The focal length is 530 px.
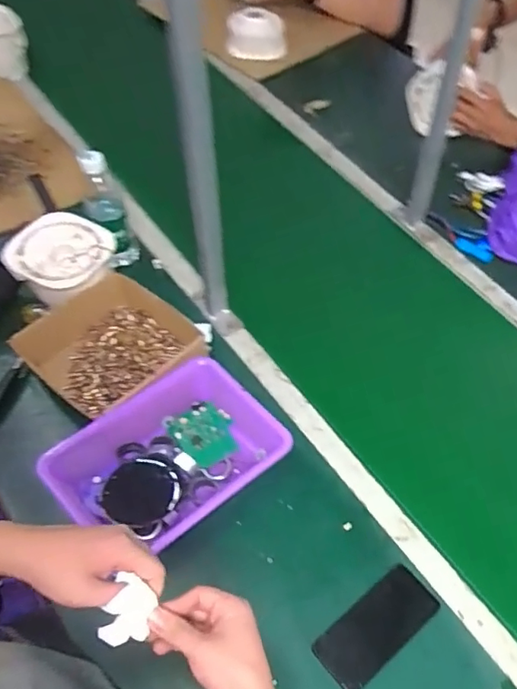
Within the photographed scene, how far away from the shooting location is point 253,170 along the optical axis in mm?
1280

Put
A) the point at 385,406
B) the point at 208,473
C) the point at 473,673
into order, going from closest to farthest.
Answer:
the point at 473,673
the point at 208,473
the point at 385,406

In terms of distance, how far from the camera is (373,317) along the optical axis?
119.0 cm

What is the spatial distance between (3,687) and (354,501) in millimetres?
479

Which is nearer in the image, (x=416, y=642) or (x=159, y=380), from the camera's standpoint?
(x=416, y=642)

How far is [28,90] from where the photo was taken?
1.329m

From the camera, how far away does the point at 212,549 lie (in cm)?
65.9

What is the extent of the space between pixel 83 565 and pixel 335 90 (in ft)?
3.987

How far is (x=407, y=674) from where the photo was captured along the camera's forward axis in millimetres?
554

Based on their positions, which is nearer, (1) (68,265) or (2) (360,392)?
(1) (68,265)

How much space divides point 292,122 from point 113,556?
41.75 inches

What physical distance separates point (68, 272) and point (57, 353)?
128 mm

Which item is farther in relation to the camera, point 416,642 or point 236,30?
point 236,30

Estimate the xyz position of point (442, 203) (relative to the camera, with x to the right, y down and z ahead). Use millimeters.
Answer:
(367, -267, 1076)

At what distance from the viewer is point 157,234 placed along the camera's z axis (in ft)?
3.389

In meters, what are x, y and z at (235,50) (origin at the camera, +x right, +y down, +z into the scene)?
(-0.036, -0.639, 1.356)

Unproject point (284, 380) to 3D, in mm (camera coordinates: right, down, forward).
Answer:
(44, 61, 832)

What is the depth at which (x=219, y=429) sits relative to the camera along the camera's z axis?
0.749 meters

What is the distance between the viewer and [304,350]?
1259mm

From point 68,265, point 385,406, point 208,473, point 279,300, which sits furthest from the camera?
point 279,300

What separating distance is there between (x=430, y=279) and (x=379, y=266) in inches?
4.85

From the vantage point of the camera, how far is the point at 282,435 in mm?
708

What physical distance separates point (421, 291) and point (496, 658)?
74.5 centimetres
